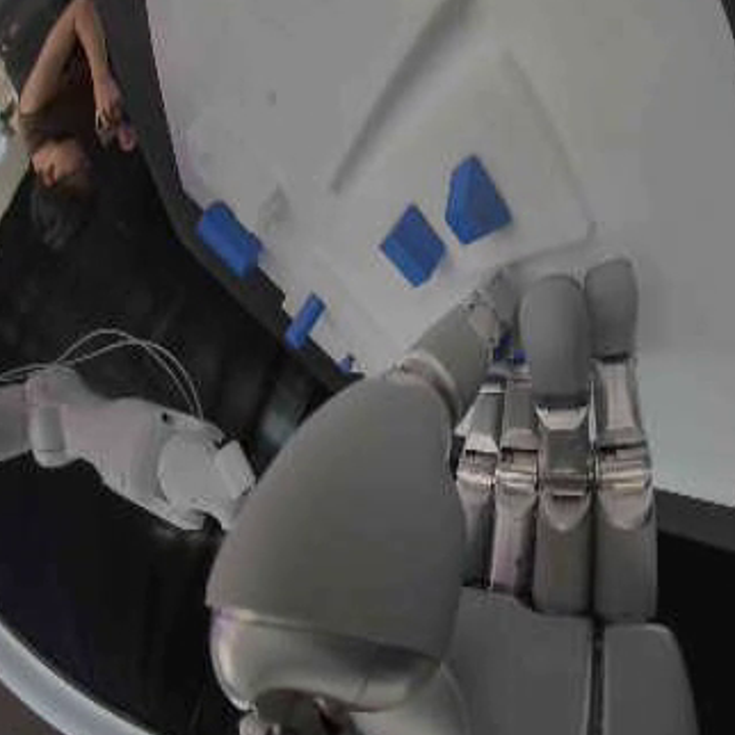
Any idea how far the surface at (409, 211) is from the surface at (197, 192) (mm)? Leave out the unit.
280
If I'm looking through this camera, how far away is the surface at (197, 192) (mm)? Leave out the unit.
288
Is the surface at (409, 211) located more distant from the camera compared to the surface at (366, 85)? (yes/no)
yes
The surface at (478, 135) is how far from the camera (mm)? Leave out the unit.
77
What depth does the camera see the surface at (596, 138) at (mm)? Leave out the unit.
58
Length of the straight line joining the surface at (366, 85) and the surface at (188, 302) (mm)? Leave out the unit.
834
